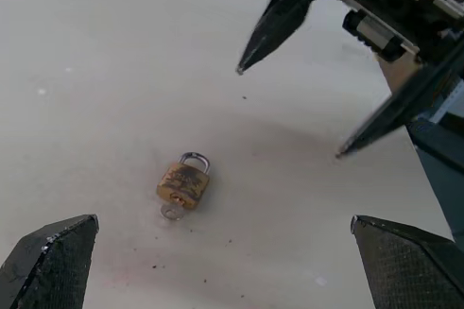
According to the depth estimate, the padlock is 7.9 inches from the camera.
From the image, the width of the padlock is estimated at 0.9 inches.
